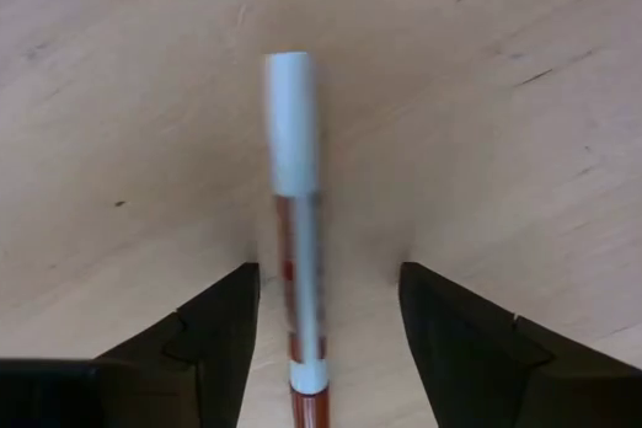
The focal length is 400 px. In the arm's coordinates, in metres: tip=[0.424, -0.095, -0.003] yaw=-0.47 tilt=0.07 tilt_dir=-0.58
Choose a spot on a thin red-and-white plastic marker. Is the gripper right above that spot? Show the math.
Thin red-and-white plastic marker: at (295, 219)
Going straight down, the gripper lands at: (317, 280)
Offset right in the picture ≈ -0.007 m
Offset up in the picture ≈ 0.020 m
Picture right, in the arm's axes = (cos(yaw), sin(yaw)) = (cos(-0.47), sin(-0.47)) = (0.892, -0.453)
Picture up, in the arm's axes = (-sin(yaw), cos(yaw)) = (0.453, 0.892)
Move = offset right × picture right + offset up × picture up = -0.007 × (0.892, -0.453) + 0.020 × (0.453, 0.892) = (0.003, 0.021) m
New position = tip + move = (0.424, -0.095) + (0.003, 0.021) = (0.427, -0.074) m
Length of the move = √(0.003² + 0.021²) = 0.021 m
Lined up (within 0.02 m)? 0.021 ≥ 0.02, so no
